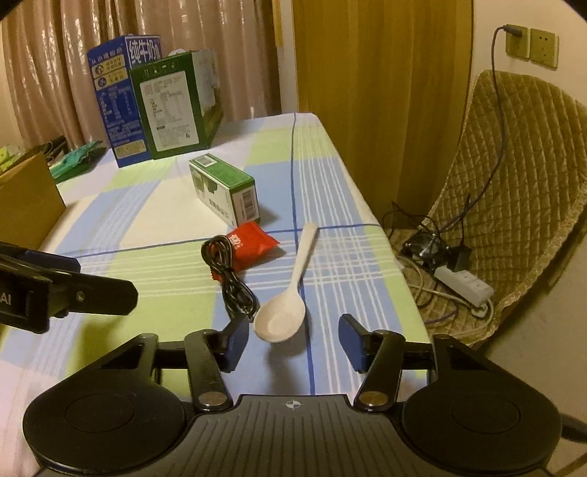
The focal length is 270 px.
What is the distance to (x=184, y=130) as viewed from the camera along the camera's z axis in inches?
18.16

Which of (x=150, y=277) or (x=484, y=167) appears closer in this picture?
(x=150, y=277)

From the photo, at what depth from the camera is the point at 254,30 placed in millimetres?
1007

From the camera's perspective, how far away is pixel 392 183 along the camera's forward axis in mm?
789

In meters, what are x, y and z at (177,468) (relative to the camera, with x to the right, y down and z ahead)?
(-0.021, 0.038, 0.035)

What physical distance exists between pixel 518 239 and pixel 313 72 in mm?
598

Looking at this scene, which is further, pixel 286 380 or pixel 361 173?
pixel 361 173

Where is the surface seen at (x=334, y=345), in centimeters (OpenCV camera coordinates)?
(3.1, 6.7, 19.3)

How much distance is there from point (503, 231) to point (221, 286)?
0.595 meters

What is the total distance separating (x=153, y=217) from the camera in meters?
0.340

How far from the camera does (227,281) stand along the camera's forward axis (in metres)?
0.226

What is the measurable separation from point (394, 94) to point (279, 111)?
88.5cm

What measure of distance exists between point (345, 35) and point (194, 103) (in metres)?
0.391

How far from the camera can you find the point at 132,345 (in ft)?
0.253

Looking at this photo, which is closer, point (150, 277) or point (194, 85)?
point (150, 277)

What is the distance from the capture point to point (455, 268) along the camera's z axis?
0.585m

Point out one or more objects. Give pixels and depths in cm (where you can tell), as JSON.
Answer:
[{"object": "blue milk carton", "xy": [117, 95], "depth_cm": 38.9}, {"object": "padded chair", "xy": [514, 176], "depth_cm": 43.2}, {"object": "black cable", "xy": [229, 275]}, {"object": "power strip", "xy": [466, 283], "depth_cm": 55.4}, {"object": "white spoon", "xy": [290, 290], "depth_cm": 23.0}, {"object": "green carton", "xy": [176, 106], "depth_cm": 42.4}]

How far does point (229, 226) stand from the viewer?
307 mm
